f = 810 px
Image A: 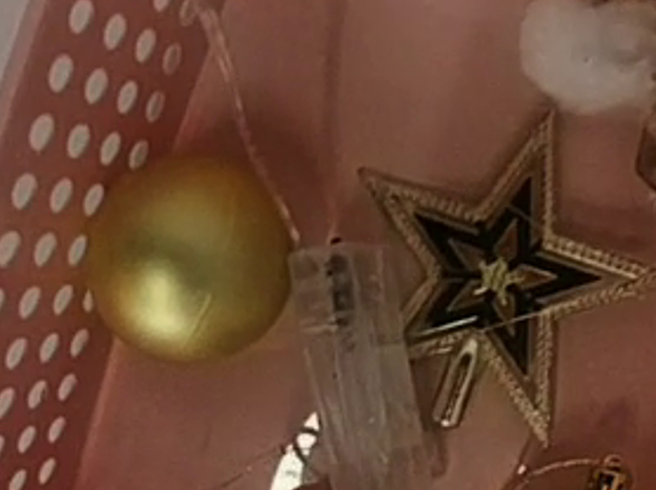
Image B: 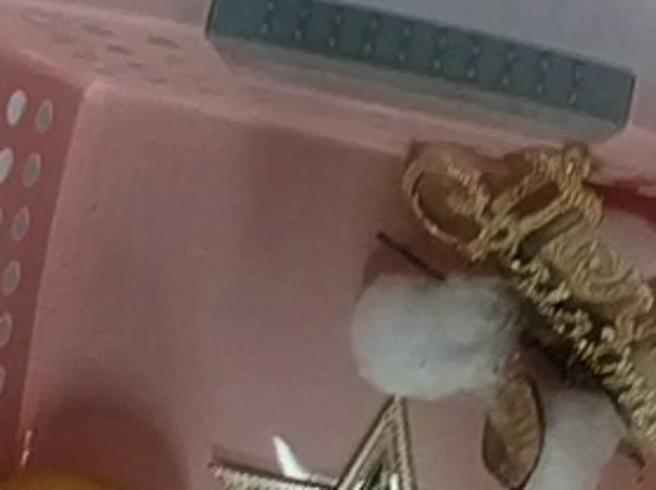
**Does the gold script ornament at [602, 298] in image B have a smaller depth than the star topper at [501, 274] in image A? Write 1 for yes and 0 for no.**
1

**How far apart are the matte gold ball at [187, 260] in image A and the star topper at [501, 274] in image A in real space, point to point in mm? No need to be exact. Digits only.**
87

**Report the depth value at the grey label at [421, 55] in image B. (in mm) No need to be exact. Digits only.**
145

